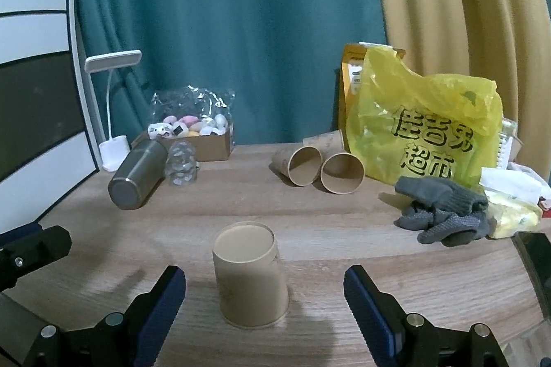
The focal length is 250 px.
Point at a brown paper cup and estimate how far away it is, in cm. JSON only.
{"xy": [251, 278], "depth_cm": 18.8}
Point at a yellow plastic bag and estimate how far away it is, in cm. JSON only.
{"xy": [408, 124], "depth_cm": 39.3}
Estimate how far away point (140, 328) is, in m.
0.068
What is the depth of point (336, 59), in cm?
52.5
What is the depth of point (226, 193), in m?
0.444
